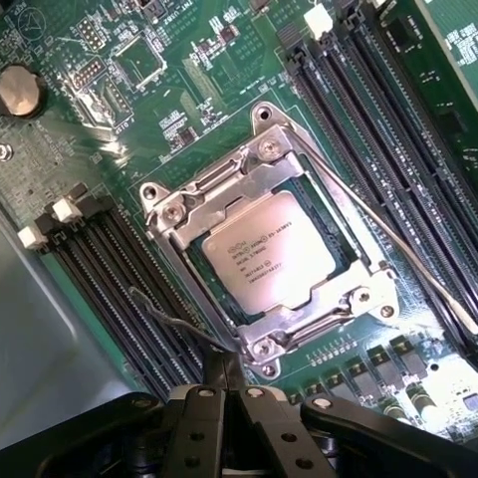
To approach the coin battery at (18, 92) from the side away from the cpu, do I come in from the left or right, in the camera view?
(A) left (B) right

(A)

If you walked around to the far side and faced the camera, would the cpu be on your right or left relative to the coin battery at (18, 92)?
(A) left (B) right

(A)

